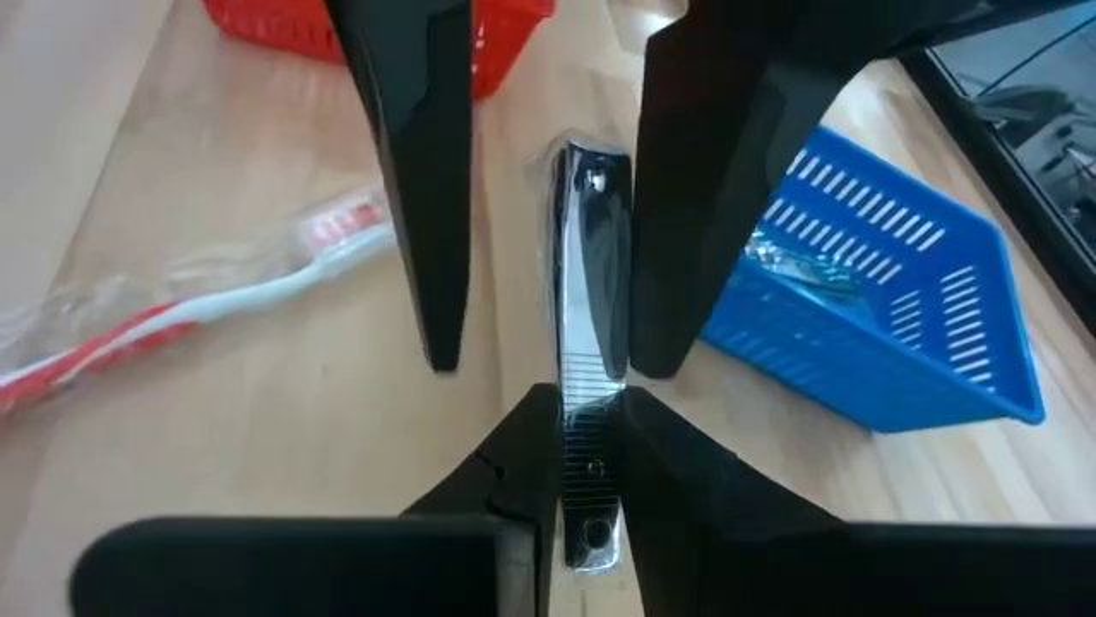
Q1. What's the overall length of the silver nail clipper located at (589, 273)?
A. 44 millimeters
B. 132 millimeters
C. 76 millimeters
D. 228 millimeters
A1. C

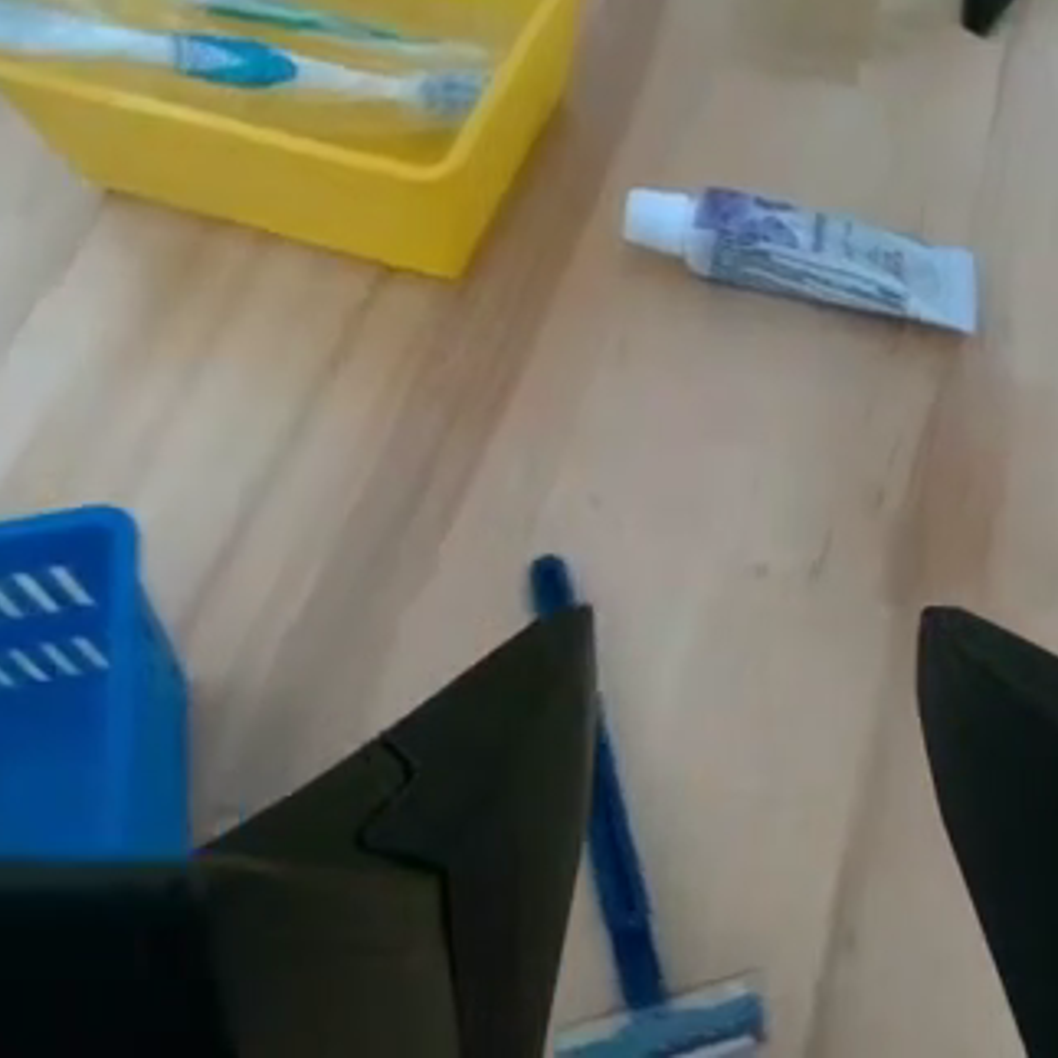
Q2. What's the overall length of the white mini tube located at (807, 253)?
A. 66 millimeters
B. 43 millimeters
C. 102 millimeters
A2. C

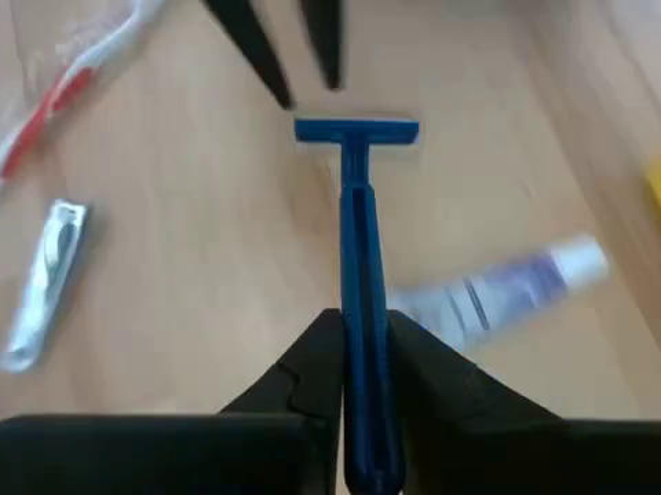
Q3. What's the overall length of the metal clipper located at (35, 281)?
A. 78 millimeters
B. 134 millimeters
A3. A

